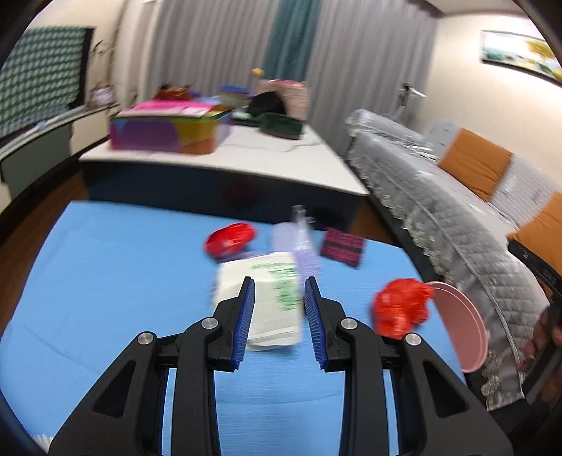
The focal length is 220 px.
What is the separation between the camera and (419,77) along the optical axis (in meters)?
1.568

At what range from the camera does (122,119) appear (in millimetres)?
287

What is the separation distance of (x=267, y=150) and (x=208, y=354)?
44.4 centimetres

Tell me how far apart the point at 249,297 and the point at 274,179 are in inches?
10.44

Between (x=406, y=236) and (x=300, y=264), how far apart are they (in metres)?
0.836

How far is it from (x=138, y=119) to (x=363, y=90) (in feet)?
7.147

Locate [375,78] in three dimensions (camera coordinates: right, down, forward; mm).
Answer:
(958, -1532, 1658)

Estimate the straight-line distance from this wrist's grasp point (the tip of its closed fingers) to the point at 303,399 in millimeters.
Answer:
147

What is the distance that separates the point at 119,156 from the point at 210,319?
39.0 cm

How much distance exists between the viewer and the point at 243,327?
0.085 meters

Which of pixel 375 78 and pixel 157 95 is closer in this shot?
pixel 157 95

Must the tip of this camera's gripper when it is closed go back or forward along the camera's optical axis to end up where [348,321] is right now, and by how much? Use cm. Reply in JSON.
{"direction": "back", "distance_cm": 5.4}

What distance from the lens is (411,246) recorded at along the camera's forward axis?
84.8 centimetres

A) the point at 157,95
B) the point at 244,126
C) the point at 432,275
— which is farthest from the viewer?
the point at 432,275

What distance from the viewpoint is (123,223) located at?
1.012 feet

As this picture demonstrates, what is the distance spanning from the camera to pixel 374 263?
0.373 m

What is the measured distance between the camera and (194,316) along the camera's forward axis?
223 mm

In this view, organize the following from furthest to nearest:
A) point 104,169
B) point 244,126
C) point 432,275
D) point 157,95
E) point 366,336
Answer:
point 432,275, point 244,126, point 157,95, point 104,169, point 366,336

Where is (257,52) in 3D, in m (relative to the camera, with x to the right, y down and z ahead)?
(-0.222, -1.633, 1.493)

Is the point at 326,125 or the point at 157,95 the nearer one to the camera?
the point at 157,95

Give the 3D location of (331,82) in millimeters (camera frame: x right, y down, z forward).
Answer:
(481, -1414, 1708)

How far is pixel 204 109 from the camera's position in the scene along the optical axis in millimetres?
374

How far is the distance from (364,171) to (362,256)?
45.32 inches

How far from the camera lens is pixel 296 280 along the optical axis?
0.708 feet

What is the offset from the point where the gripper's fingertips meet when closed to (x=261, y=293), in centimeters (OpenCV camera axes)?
(-2.0, 3.1, 8.4)

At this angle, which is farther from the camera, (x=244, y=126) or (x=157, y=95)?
(x=244, y=126)

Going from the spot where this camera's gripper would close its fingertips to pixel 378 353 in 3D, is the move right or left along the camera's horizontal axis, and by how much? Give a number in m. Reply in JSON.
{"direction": "right", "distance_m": 0.033}
